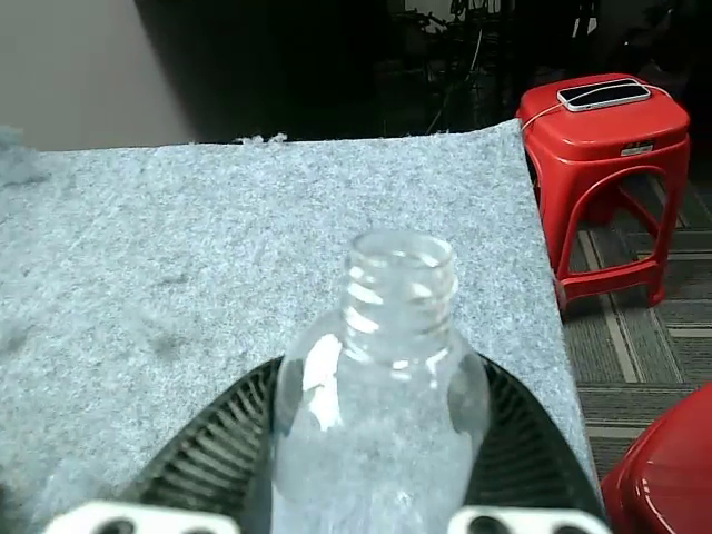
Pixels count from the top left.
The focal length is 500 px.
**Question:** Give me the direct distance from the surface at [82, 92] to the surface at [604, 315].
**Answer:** 1152 mm.

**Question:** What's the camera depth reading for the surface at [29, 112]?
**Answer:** 692 mm.

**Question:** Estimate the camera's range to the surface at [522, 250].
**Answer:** 286 mm.

